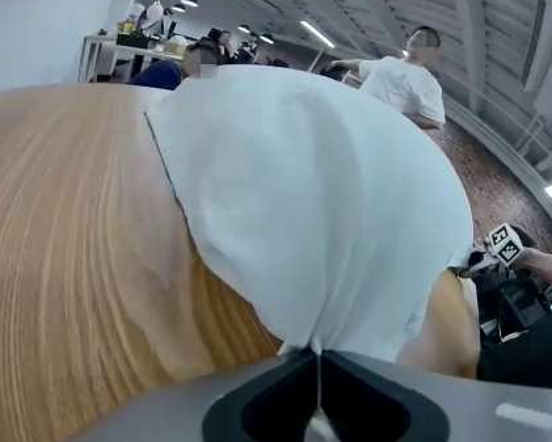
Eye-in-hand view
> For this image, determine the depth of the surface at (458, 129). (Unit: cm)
311.5 cm.
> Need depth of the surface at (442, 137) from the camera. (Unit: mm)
Looks like 3384 mm.
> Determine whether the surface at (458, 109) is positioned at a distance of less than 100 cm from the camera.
no
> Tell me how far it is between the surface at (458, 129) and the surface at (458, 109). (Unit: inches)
Best guess: 17.7 in.
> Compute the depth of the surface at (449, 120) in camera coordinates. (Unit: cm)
Roughly 324.7 cm.
